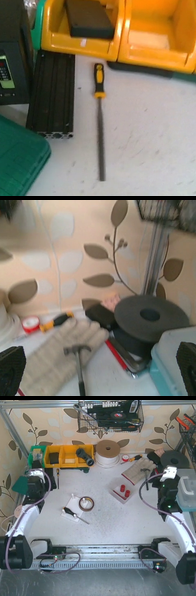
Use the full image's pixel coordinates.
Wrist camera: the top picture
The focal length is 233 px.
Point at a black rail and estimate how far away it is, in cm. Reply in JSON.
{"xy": [53, 93], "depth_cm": 32.5}
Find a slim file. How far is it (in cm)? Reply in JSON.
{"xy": [99, 125], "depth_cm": 31.8}
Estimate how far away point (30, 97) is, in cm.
32.2
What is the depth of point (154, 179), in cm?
28.1
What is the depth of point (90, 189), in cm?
26.8
